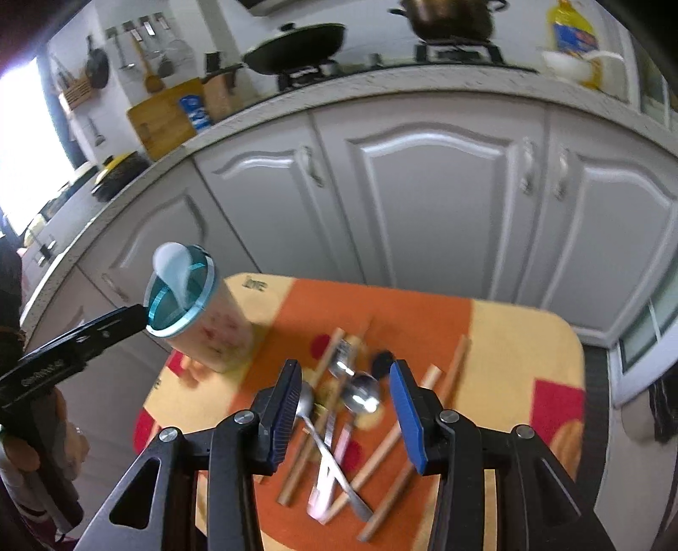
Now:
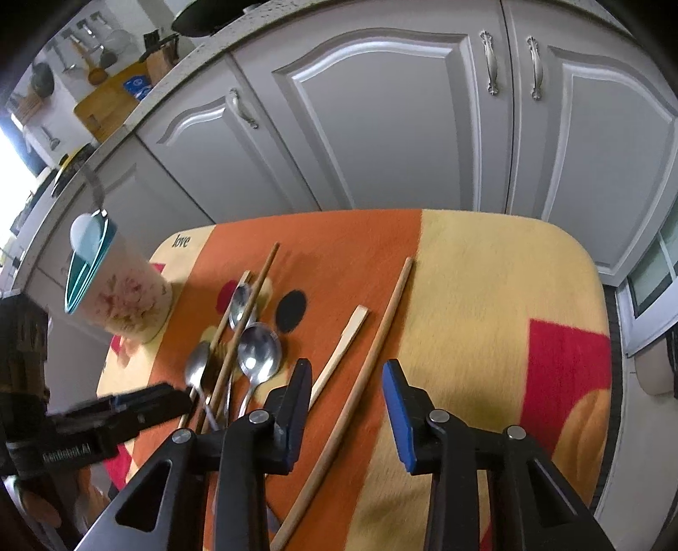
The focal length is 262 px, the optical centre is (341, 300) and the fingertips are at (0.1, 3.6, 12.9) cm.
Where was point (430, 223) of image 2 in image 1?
[478, 311]
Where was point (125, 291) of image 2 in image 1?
[224, 327]
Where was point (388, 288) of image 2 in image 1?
[450, 355]
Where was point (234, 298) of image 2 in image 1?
[329, 349]
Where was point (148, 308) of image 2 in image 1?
[238, 344]
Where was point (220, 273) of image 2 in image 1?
[308, 325]
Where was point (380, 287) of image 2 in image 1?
[445, 354]
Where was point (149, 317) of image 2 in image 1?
[235, 351]
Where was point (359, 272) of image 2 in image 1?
[429, 342]
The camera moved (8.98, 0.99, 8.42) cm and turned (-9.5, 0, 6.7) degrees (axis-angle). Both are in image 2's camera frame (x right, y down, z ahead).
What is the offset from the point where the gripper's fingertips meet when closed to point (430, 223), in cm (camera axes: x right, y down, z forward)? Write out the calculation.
In image 1: (478, 311)
Lens distortion: too large to triangulate
Depth by eye ≈ 19.9 cm
Right of the camera ≈ 7.3 cm
Down from the camera ≈ -6.4 cm
From the fingertips = (right, down, depth) - fingertips = (7.3, -6.4, 19.9) - (0.1, 3.6, 12.9) = (7.2, -10.0, 7.0) cm
Between the fingers? no
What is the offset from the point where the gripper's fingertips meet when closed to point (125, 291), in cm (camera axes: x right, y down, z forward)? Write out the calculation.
In image 1: (224, 327)
Lens distortion: too large to triangulate
Depth by eye ≈ 20.7 cm
Right of the camera ≈ -22.8 cm
Down from the camera ≈ -1.0 cm
From the fingertips = (right, down, depth) - fingertips = (-22.8, -1.0, 20.7) - (0.1, 3.6, 12.9) = (-22.9, -4.6, 7.8) cm
Between the fingers? no
